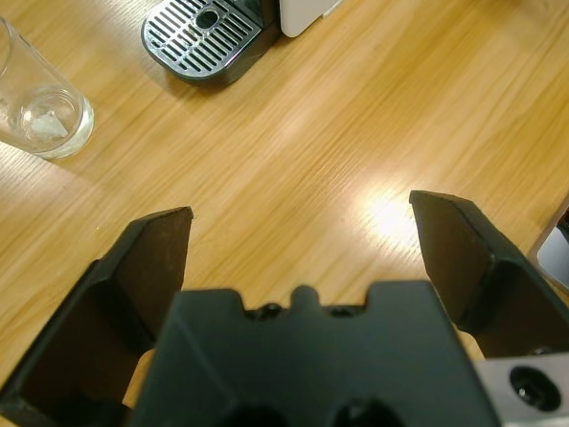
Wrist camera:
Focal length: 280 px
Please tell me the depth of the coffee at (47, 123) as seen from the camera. 0.214 metres
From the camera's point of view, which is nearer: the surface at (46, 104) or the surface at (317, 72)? the surface at (46, 104)
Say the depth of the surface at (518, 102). 0.250 metres
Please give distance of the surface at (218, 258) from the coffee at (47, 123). 0.156 metres
